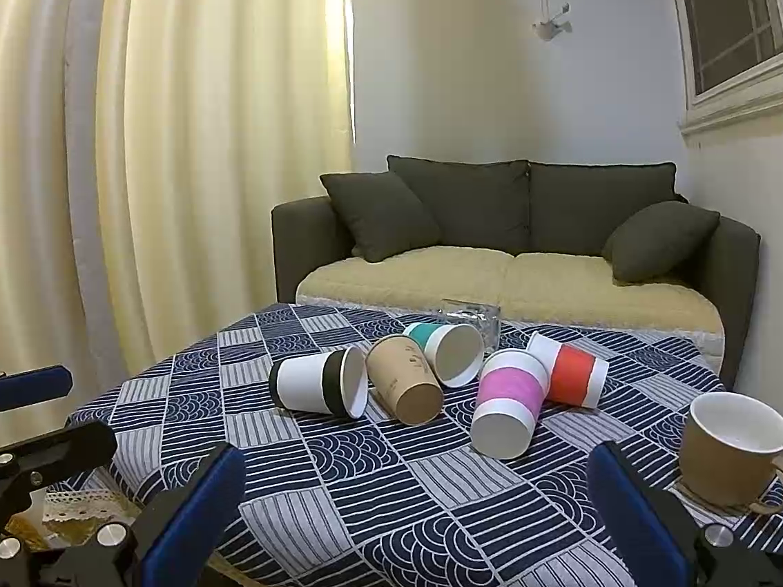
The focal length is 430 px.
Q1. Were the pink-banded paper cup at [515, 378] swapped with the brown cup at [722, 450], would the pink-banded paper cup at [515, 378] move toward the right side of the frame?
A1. yes

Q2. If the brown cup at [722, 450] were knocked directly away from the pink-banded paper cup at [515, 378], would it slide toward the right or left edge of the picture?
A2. right

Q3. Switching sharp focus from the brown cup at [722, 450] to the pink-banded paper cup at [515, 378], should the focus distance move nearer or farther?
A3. farther

